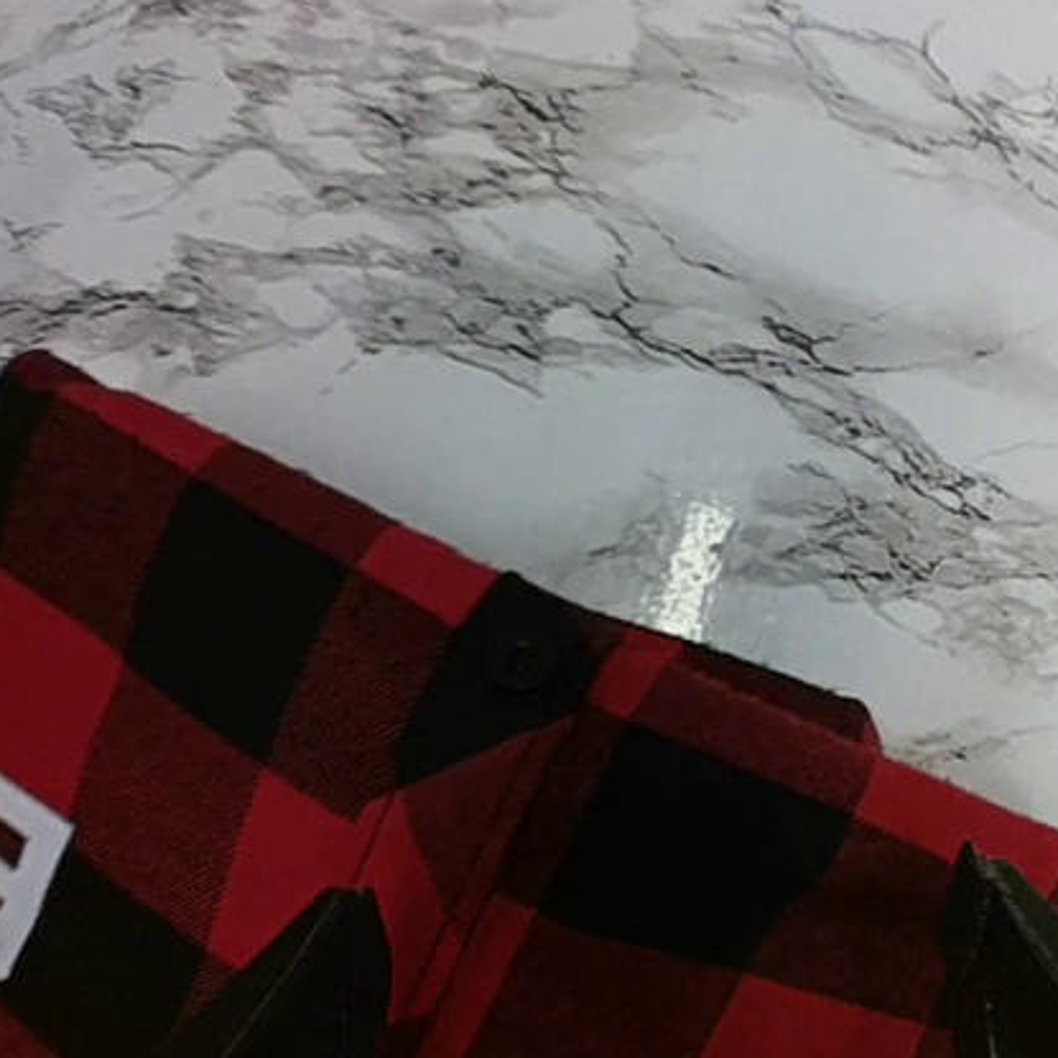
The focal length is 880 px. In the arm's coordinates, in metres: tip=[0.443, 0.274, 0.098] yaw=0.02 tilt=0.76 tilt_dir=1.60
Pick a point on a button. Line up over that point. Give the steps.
Button: at (521, 661)
Where the gripper would land: (648, 885)
Gap right in the picture ≈ -0.020 m
Gap up in the picture ≈ 0.037 m
Picture right, in the arm's axes = (cos(yaw), sin(yaw)) = (cos(0.02), sin(0.02)) = (1.000, 0.020)
Picture up, in the arm's axes = (-sin(yaw), cos(yaw)) = (-0.020, 1.000)
Move = gap right * picture right + gap up * picture up = -0.020 * (1.000, 0.020) + 0.037 * (-0.020, 1.000) = (-0.021, 0.037) m
Goal = tip + move = (0.443, 0.274) + (-0.021, 0.037) = (0.422, 0.311) m
Distance to move = sqrt((-0.021)^2 + 0.037^2) = 0.043 m
Lined up to begin with (within 0.02 m)? 0.043 >= 0.02, so no
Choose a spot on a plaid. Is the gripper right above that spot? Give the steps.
Plaid: at (656, 873)
Where the gripper would land: (648, 885)
Gap right in the picture ≈ 0.001 m
Gap up in the picture ≈ 0.002 m
Picture right, in the arm's axes = (cos(yaw), sin(yaw)) = (cos(0.02), sin(0.02)) = (1.000, 0.020)
Picture up, in the arm's axes = (-sin(yaw), cos(yaw)) = (-0.020, 1.000)
Move = gap right * picture right + gap up * picture up = 0.001 * (1.000, 0.020) + 0.002 * (-0.020, 1.000) = (0.001, 0.002) m
Goal = tip + move = (0.443, 0.274) + (0.001, 0.002) = (0.444, 0.276) m
Distance to move = sqrt(0.001^2 + 0.002^2) = 0.002 m
Lined up (within 0.02 m)? 0.002 < 0.02, so yes
